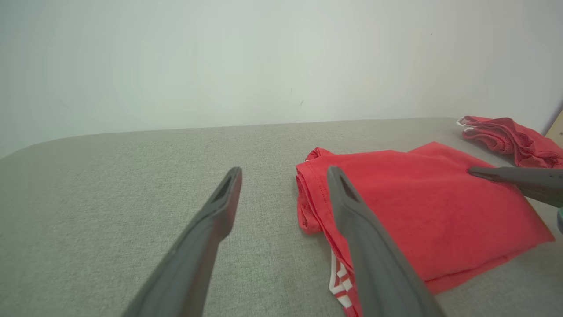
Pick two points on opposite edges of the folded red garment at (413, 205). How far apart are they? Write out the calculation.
True span ~ 16.3 cm
Endpoints: (388, 150), (452, 287)
Span in the image = sqrt((452 - 388)**2 + (287 - 150)**2) = 151 px
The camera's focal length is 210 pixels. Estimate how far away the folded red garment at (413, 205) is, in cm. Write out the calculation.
Depth = focal length * true span / span in the image = 210 * 16.3 / 151 = 22.7 cm
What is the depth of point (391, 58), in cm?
59.0
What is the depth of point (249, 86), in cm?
55.2
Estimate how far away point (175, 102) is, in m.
0.533
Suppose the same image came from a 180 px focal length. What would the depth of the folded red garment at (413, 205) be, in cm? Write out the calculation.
Depth = focal length * true span / span in the image = 180 * 16.3 / 151 = 19.4 cm
